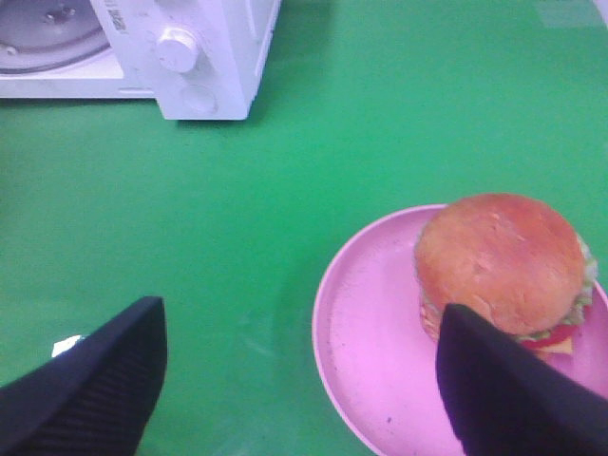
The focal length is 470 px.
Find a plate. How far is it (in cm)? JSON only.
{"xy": [374, 351], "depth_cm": 34.3}
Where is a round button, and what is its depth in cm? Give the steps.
Location: (178, 49)
Edges: (170, 70), (185, 30)
Size in the image = sqrt((185 - 170)^2 + (70 - 30)^2) = 43 px
Actual size ≈ 3.9 cm
Distance = focal length * actual size / size in the image = 470 * 3.9 / 43 = 42.6 cm
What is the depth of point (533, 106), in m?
0.497
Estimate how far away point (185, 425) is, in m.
0.336
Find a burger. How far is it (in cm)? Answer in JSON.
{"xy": [497, 254], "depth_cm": 27.3}
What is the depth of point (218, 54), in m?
0.445
